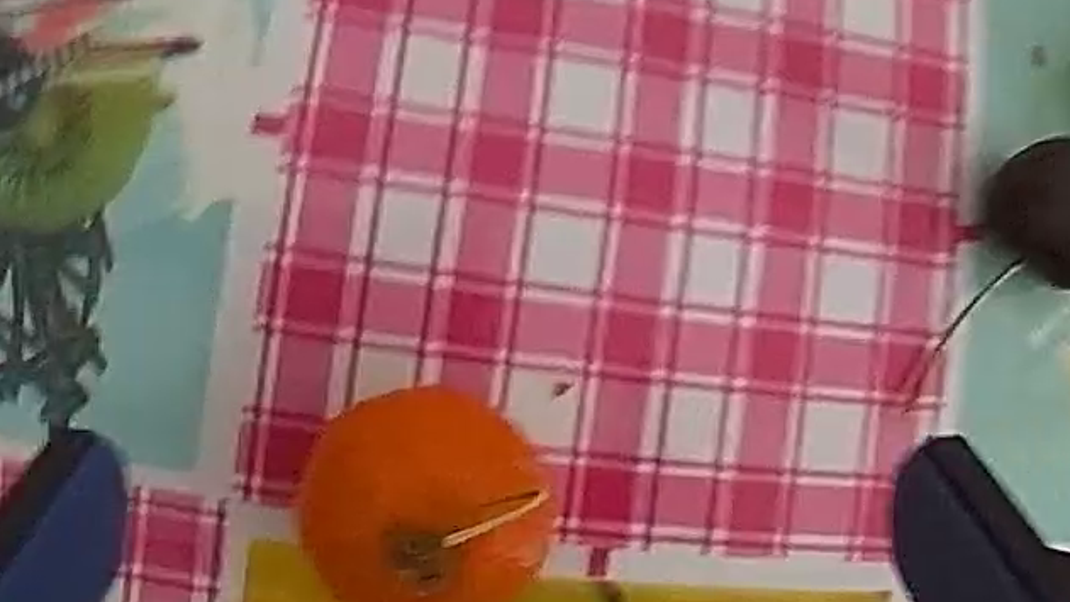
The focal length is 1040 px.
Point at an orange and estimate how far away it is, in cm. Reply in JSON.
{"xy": [414, 465], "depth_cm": 13.8}
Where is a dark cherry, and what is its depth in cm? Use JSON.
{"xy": [1055, 206], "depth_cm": 16.2}
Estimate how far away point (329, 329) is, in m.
0.168
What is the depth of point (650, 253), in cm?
17.3
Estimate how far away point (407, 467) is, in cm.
13.8
